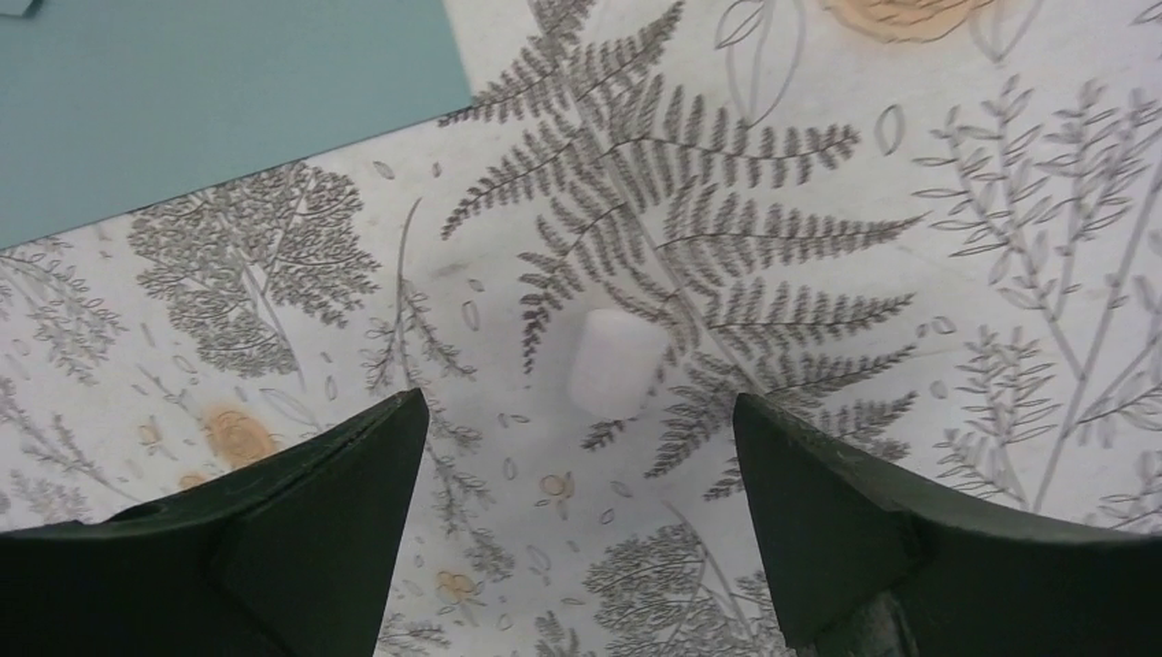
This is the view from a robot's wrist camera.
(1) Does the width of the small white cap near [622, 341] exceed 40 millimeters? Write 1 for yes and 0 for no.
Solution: 0
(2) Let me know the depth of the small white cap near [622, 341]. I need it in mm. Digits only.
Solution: 154
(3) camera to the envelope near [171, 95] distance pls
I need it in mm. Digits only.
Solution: 155
